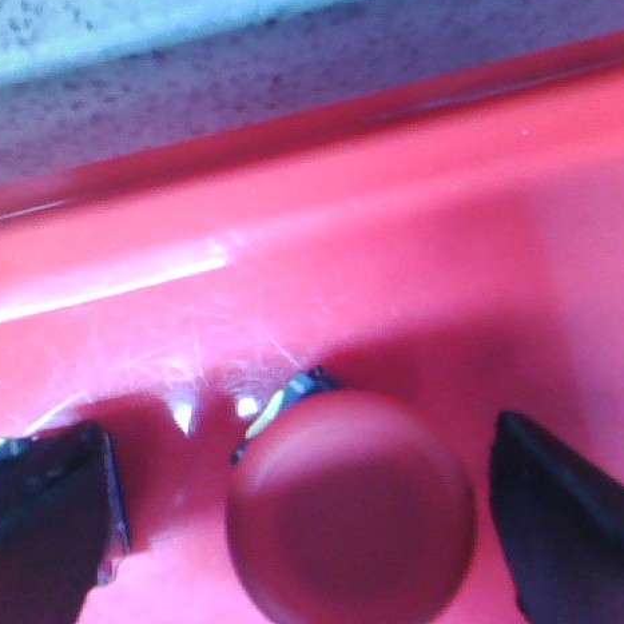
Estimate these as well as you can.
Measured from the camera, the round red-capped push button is 9 centimeters away.
